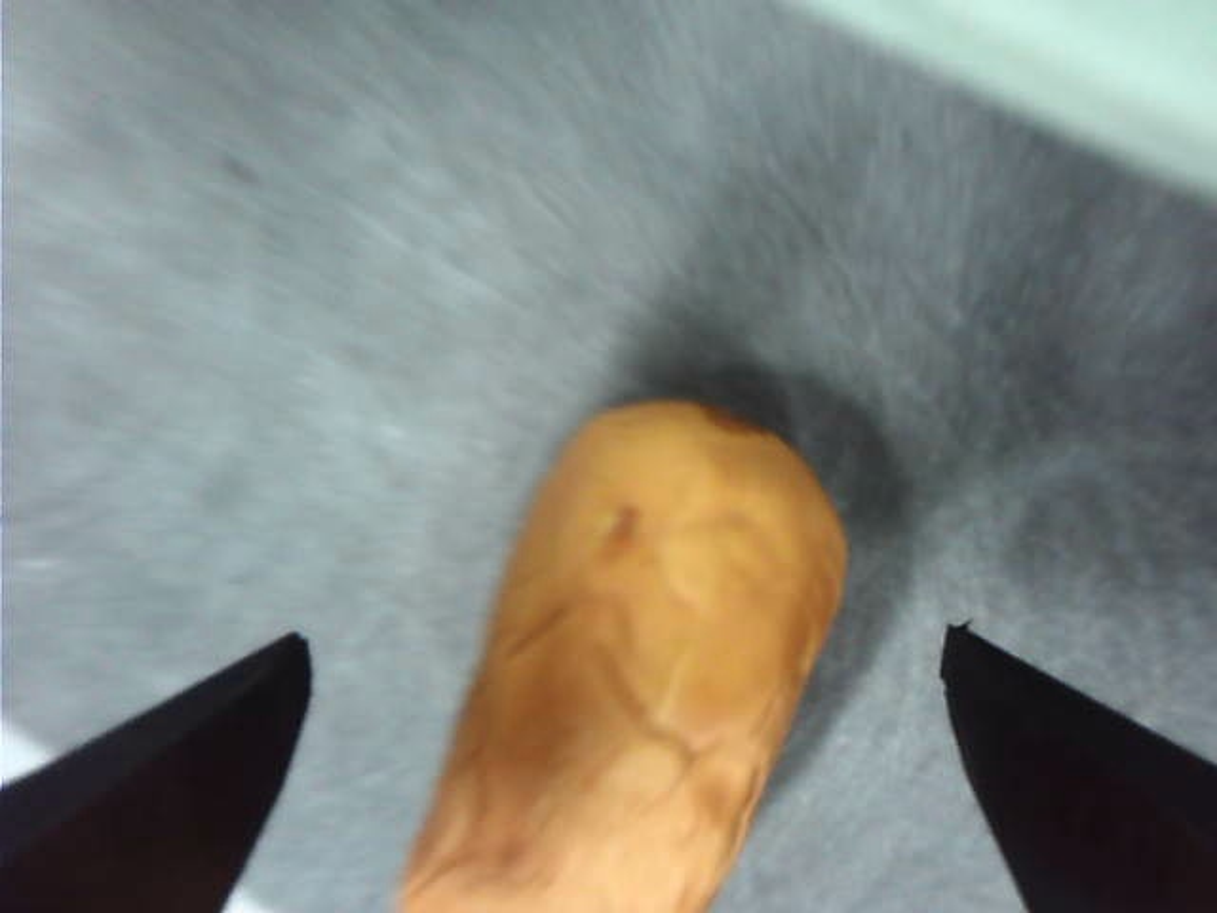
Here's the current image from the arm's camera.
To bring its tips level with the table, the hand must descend 3cm.
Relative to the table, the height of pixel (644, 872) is 5cm.
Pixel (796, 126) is 0cm above the table.
